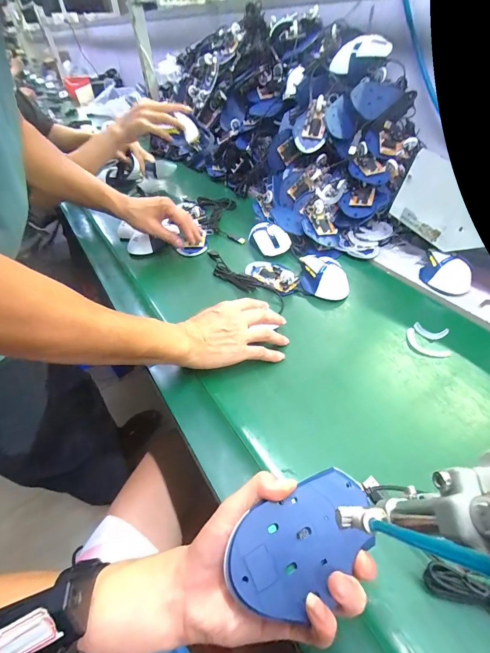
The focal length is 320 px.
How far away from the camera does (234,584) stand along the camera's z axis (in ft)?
0.699

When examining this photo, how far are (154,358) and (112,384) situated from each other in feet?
3.724

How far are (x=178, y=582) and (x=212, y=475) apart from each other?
117 mm

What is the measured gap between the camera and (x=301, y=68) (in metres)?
0.802

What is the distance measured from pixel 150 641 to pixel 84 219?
84.4 centimetres

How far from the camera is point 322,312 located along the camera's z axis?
537mm

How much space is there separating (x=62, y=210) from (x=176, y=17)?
51.91 inches

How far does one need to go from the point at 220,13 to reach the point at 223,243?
4.789 feet

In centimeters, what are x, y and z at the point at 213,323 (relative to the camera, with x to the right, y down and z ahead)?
(-4.2, -0.4, 42.7)

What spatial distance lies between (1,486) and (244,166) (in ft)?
4.345

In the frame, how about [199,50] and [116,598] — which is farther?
[199,50]

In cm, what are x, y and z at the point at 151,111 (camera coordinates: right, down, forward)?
(-22.2, -51.3, 75.2)

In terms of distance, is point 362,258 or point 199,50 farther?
point 199,50

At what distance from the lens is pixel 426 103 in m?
0.752

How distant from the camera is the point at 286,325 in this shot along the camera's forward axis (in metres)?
0.510

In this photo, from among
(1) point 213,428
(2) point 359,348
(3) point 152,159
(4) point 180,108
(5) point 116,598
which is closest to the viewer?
(5) point 116,598

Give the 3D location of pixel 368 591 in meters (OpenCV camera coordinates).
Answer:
(0.107, 0.228, 0.272)

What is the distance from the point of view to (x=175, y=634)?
9.00 inches

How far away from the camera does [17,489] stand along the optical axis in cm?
108.1

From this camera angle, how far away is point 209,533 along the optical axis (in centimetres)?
24.5

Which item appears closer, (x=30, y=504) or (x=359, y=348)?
(x=359, y=348)

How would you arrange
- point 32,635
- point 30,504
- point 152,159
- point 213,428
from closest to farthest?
point 32,635
point 213,428
point 152,159
point 30,504

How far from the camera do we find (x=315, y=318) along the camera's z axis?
529 millimetres
